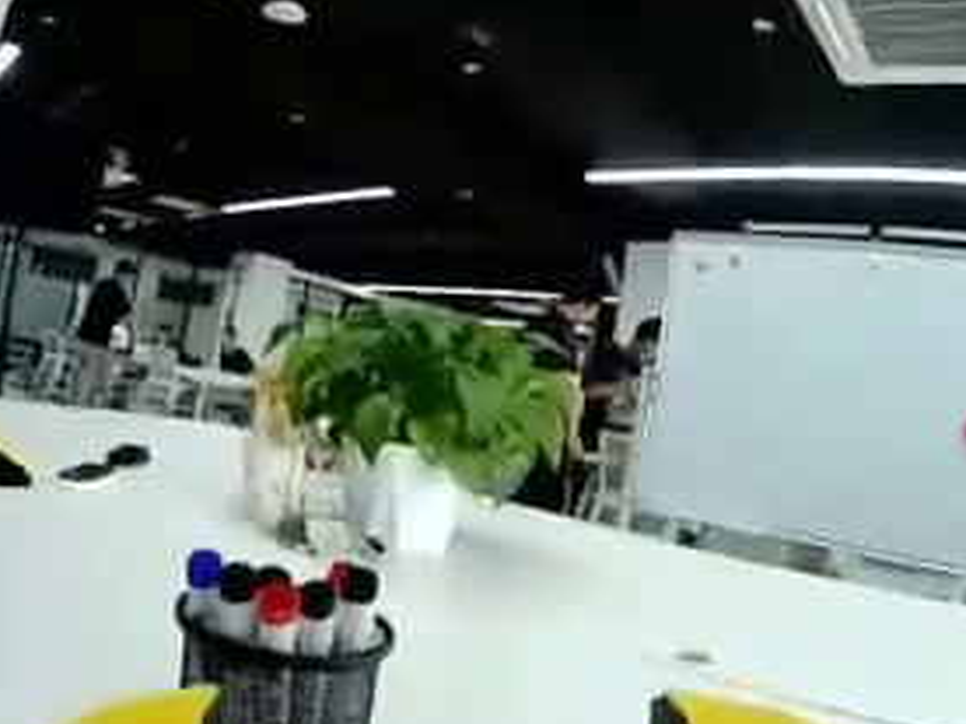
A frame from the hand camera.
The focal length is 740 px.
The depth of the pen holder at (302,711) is 9.7 inches.
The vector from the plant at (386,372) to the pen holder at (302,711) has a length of 23.1 inches.
